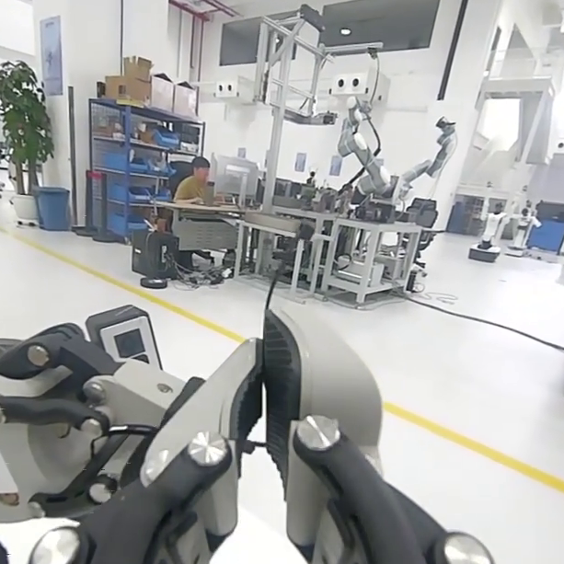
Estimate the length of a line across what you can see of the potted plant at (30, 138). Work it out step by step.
Real size ≈ 52.9 cm
Endpoints: (7, 143), (52, 135)
Apparent size = √((52 - 7)² + (143 - 135)²) = 46 px
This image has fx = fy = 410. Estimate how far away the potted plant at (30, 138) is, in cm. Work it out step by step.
Distance from the camera = focal length × real size / apparent size = 410 × 52.9 / 46 = 471.5 cm
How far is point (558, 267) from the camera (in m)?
6.359
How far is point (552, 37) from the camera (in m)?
5.879
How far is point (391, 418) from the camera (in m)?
2.175
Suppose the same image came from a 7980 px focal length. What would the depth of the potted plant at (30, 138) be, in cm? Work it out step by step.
Distance from the camera = focal length × real size / apparent size = 7980 × 52.9 / 46 = 9177.0 cm
